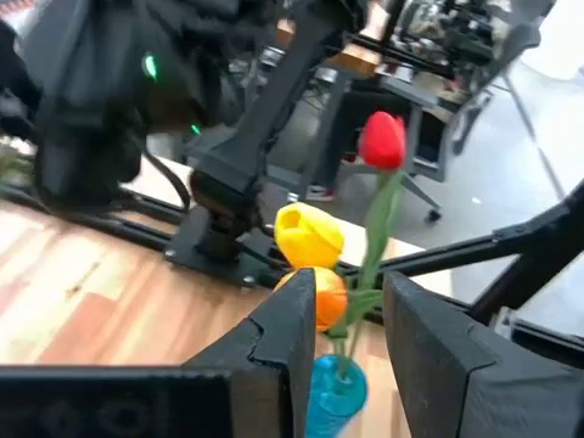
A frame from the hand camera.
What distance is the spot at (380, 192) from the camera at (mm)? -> 319 mm.
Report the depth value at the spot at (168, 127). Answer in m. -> 0.276 m.
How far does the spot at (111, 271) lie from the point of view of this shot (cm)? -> 51.0 cm.
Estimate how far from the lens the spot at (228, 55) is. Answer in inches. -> 10.4 in.
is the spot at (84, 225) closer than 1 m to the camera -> Yes.
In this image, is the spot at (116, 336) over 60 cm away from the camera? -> No.
